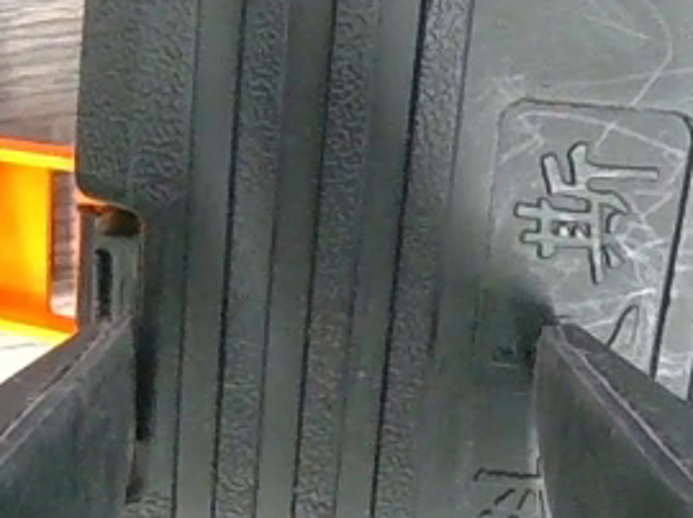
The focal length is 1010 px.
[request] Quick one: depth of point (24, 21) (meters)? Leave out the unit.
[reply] 0.192
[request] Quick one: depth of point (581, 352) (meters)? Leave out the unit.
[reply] 0.129
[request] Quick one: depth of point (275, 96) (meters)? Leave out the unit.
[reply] 0.135
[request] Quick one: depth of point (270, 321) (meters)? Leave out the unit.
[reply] 0.144
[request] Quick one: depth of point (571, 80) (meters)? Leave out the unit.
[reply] 0.138
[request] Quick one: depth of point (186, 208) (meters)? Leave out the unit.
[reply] 0.138
